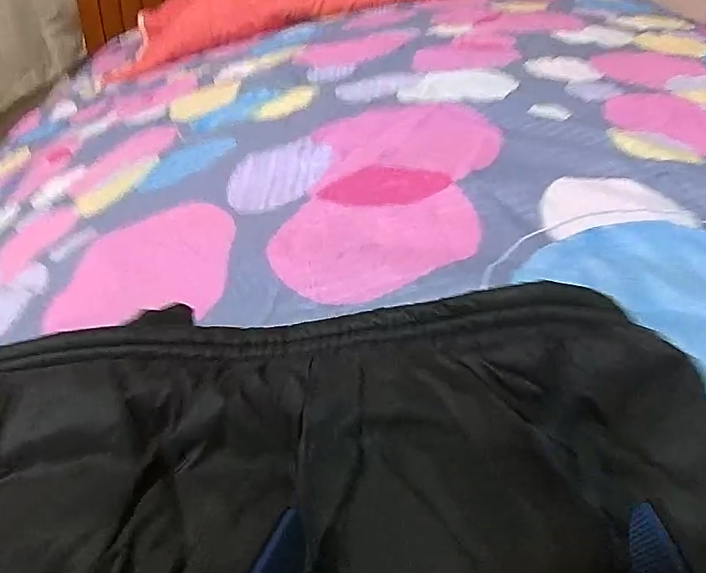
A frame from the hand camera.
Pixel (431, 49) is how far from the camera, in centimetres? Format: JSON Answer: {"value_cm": 59.1}
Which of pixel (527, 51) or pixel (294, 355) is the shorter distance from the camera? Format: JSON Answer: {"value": "pixel (294, 355)"}
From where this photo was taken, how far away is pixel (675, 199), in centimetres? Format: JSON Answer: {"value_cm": 26.0}
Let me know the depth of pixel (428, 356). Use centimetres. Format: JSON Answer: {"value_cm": 17.8}
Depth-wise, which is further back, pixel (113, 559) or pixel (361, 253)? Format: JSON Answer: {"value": "pixel (361, 253)"}
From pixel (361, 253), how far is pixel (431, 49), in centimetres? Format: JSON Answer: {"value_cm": 42.3}
